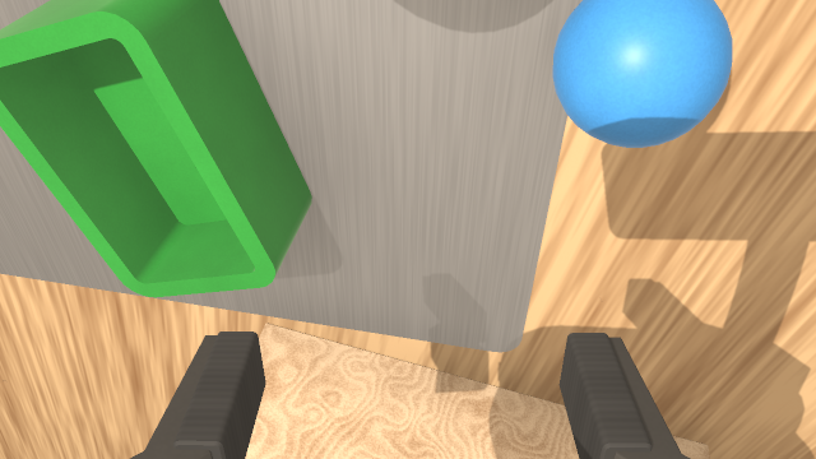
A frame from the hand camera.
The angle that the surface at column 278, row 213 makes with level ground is 90°.
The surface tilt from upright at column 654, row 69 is 67°.
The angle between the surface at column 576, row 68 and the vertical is 39°.
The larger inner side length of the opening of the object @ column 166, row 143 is 84 millimeters.
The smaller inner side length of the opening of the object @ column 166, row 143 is 50 millimeters.
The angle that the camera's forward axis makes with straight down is 42°.
